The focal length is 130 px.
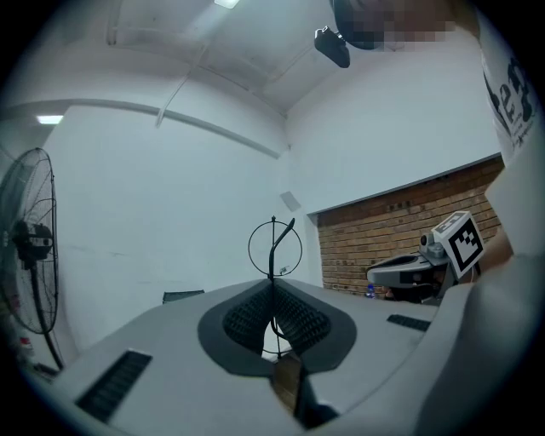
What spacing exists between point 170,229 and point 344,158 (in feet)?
5.084

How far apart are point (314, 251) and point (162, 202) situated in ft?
4.701

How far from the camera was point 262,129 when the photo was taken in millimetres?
1407

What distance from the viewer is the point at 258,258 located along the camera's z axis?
1084mm

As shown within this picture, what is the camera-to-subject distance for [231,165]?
3.607 feet

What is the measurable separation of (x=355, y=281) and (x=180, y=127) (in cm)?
213.1

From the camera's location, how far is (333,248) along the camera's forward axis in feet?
4.141

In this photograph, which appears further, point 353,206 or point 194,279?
point 353,206

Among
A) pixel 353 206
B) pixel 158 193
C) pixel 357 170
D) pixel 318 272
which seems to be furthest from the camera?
pixel 318 272

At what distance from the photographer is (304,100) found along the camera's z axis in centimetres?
148.3

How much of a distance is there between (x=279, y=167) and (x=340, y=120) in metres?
0.875

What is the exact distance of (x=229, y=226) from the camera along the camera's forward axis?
3.227 feet

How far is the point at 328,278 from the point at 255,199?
3.672 feet

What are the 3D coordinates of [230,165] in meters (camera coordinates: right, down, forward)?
(-0.386, -0.478, 1.096)

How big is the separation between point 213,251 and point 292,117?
6.715 feet

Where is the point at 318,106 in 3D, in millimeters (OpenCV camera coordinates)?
(587, -1454, 1308)

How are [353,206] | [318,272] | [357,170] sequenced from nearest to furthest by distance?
[357,170], [353,206], [318,272]

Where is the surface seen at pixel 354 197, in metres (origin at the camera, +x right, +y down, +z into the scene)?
(0.720, -0.183, 1.015)

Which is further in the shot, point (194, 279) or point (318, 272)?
point (318, 272)

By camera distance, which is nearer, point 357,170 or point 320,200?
point 357,170

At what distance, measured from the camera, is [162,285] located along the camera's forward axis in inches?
24.00

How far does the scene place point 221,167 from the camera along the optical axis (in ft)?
3.406

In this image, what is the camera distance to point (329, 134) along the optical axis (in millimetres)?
1200
